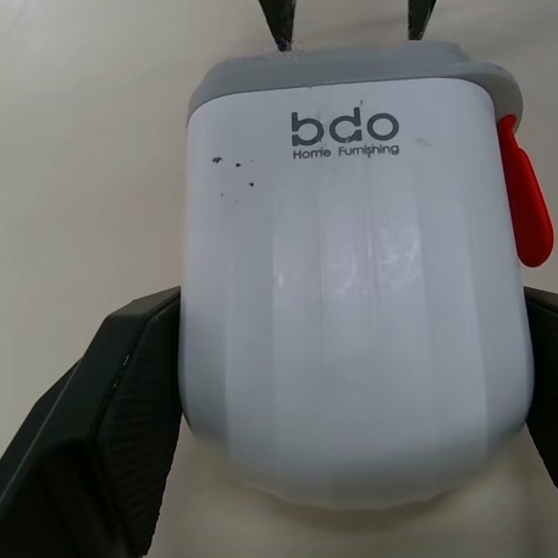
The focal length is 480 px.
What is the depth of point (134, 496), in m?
0.068
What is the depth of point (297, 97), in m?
0.090
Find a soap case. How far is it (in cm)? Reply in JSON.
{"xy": [353, 288], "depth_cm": 7.6}
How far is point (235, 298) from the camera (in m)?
0.077
